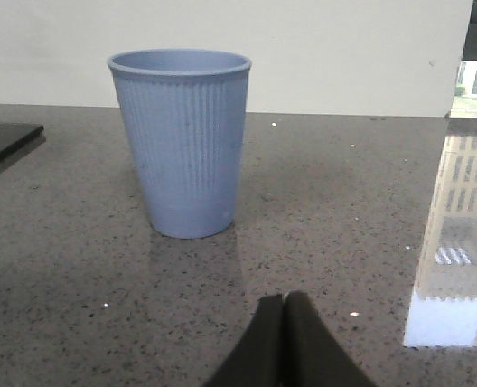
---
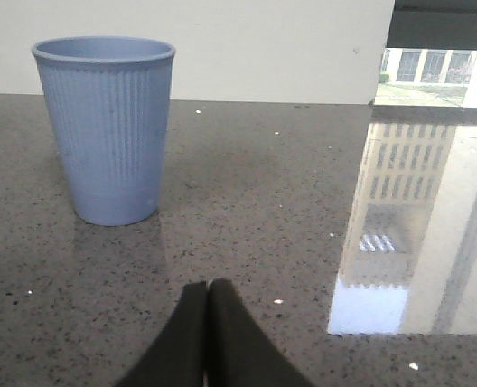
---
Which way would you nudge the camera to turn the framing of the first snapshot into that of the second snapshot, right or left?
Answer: Right.
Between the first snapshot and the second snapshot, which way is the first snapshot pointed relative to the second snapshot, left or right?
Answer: Left.
